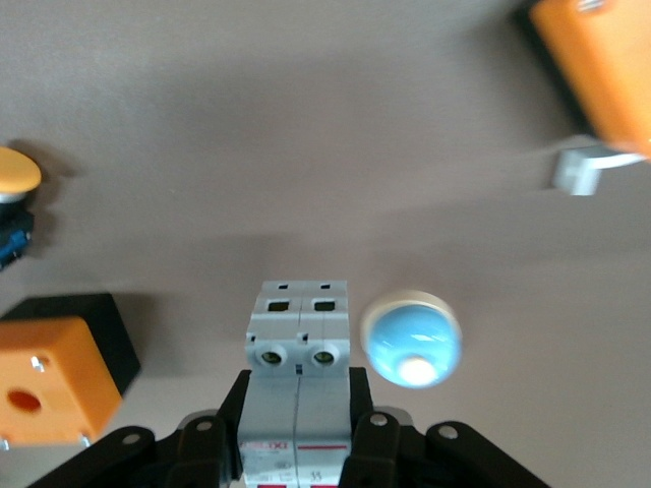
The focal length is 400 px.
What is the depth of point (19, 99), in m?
0.225
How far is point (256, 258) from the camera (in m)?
0.261
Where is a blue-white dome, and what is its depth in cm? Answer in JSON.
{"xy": [409, 339], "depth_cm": 24.2}
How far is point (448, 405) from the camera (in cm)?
31.0
